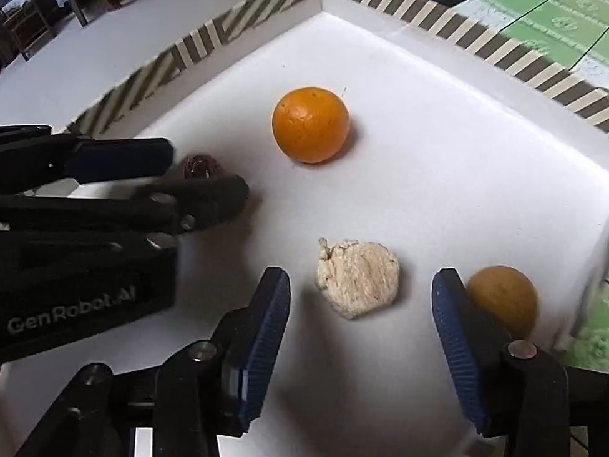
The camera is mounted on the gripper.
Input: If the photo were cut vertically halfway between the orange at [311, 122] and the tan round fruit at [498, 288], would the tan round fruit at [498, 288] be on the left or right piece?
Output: Right
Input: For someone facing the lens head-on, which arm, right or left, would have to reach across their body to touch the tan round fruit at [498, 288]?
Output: Right
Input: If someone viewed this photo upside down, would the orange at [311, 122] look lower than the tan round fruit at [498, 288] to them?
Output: Yes
